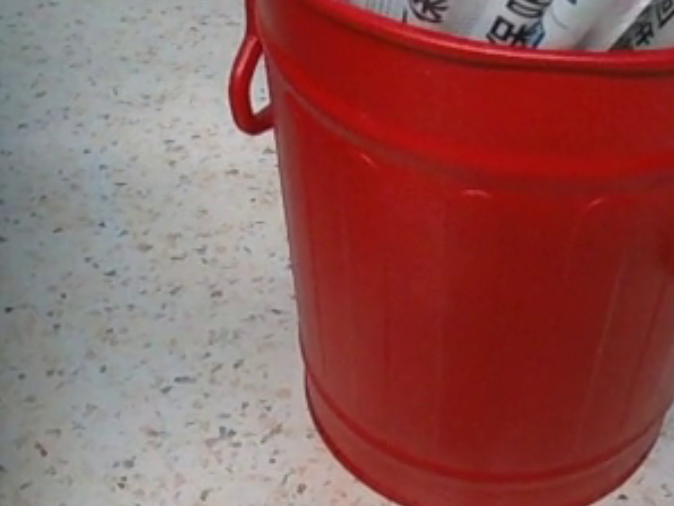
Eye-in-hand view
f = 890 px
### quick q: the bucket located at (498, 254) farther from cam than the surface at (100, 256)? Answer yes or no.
No

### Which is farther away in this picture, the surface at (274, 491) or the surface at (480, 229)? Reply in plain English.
I think the surface at (274, 491).

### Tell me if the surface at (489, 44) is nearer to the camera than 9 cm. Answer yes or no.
No

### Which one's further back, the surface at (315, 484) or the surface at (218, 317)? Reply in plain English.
The surface at (218, 317).

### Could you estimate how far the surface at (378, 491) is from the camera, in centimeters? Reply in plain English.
It's about 19.6 cm away.

